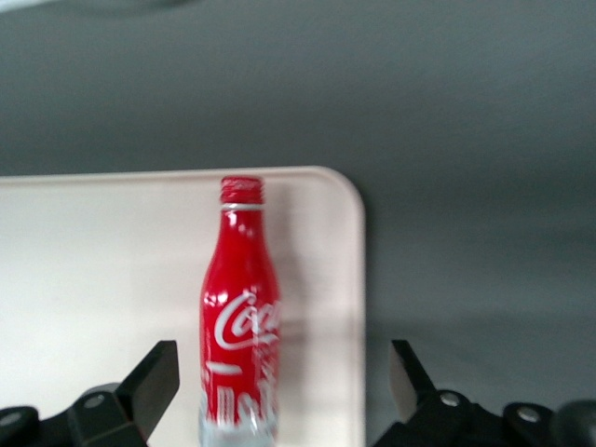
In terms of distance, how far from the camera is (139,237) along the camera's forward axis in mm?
287

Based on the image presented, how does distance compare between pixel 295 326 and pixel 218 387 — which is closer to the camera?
pixel 218 387

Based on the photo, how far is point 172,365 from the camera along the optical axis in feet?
0.450

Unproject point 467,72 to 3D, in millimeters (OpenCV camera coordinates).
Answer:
(116, -107, 250)

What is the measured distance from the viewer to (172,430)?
28.0 centimetres

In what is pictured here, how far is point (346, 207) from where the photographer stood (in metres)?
0.259

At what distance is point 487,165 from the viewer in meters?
0.247

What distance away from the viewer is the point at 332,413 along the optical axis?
259mm

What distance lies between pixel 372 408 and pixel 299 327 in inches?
3.08

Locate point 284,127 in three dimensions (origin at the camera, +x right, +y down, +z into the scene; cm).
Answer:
(-1.3, -7.3, 27.0)

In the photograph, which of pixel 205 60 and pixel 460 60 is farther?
pixel 205 60

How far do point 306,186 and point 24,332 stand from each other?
0.894 feet

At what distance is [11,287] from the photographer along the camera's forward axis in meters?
0.307

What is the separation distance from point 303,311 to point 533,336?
158mm

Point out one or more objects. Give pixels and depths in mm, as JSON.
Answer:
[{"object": "tray", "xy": [94, 270], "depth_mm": 294}, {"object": "bottle", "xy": [240, 308], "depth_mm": 221}]

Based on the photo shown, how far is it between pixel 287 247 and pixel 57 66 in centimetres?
25.3

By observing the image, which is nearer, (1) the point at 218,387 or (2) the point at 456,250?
(1) the point at 218,387

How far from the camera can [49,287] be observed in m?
0.301
